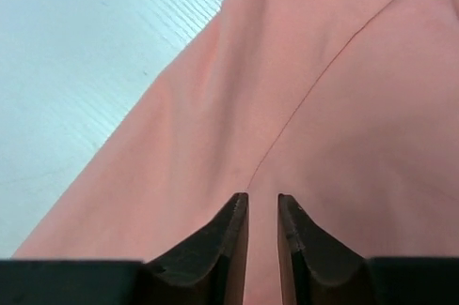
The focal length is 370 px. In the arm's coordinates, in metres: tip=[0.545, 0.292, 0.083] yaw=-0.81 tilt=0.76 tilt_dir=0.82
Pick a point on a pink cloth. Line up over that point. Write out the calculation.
Pink cloth: at (345, 85)
Spot straight below the gripper: (269, 178)
Error right in the image ~ 0.041 m
Error up in the image ~ 0.050 m
Image right, in the arm's axes = (cos(yaw), sin(yaw)) = (cos(-0.81), sin(-0.81)) = (0.689, -0.724)
Image up, in the arm's axes = (-sin(yaw), cos(yaw)) = (0.724, 0.689)
Move = error right * image right + error up * image up = 0.041 * (0.689, -0.724) + 0.050 * (0.724, 0.689) = (0.064, 0.005) m
New position = tip + move = (0.545, 0.292) + (0.064, 0.005) = (0.609, 0.297) m
Length of the move = sqrt(0.064**2 + 0.005**2) = 0.064 m
Lined up before moving (within 0.02 m)? 0.064 >= 0.02, so no
